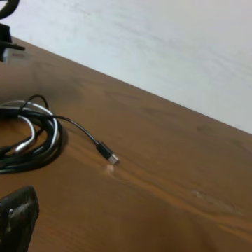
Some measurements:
foreground pick, pixel (x=123, y=236) vs the white wall at (x=208, y=57) ... Pixel (x=123, y=236)
deeper object, the plug at (x=111, y=158) vs pixel (x=24, y=17) ... Pixel (x=24, y=17)
depth reading for pixel (x=251, y=161) ... 46 centimeters
